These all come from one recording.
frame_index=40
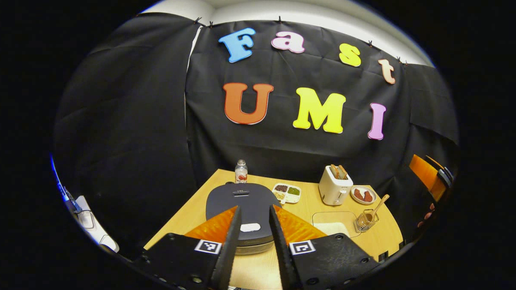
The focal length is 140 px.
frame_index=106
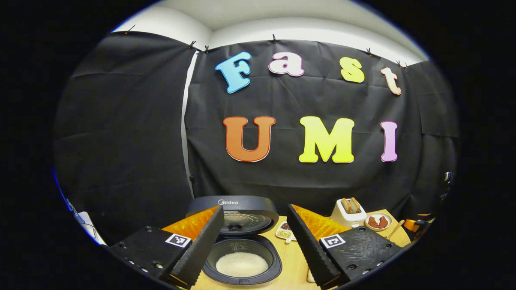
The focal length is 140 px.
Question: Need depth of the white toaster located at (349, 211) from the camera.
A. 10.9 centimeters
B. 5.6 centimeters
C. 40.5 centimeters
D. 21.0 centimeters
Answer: C

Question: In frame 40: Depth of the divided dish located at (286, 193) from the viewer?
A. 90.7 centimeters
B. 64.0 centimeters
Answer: B

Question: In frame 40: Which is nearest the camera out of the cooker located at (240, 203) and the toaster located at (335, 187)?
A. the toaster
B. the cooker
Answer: B

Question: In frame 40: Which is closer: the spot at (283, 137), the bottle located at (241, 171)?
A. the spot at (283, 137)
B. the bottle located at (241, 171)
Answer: B

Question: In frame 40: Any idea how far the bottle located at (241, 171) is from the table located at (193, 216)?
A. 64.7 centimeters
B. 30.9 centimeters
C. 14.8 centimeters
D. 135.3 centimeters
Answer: B

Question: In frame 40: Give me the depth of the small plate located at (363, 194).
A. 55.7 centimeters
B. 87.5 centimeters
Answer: A

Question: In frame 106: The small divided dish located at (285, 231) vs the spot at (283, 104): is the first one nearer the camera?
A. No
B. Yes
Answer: B

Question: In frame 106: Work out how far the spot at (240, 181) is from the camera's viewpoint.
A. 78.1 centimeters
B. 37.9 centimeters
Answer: A

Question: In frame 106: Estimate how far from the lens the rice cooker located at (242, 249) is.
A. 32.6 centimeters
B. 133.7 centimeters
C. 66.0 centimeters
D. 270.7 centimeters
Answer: A

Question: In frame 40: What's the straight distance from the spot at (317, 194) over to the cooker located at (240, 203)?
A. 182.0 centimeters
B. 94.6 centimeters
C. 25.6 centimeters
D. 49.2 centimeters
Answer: D

